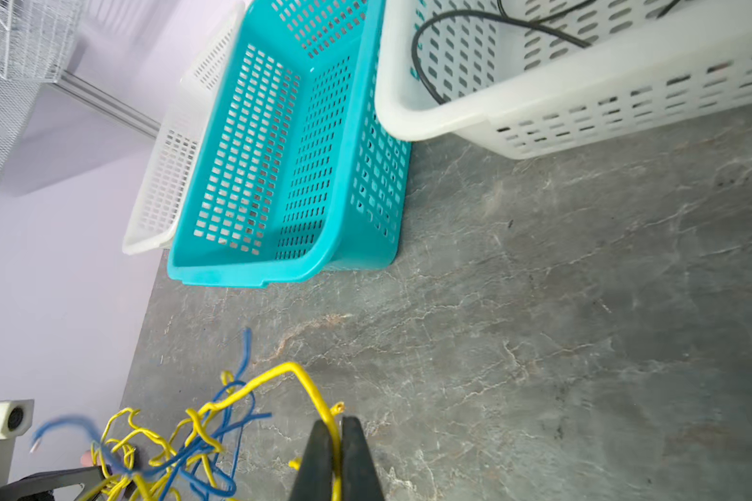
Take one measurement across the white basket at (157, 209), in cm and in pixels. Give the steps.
Real size: about 35.9 cm
Opposite edges: (144, 251), (214, 31)
Apparent size = sqrt((214 - 144)^2 + (251 - 31)^2) = 231 px
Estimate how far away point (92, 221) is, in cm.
70.3
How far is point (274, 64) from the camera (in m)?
0.44
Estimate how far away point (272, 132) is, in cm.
42.9
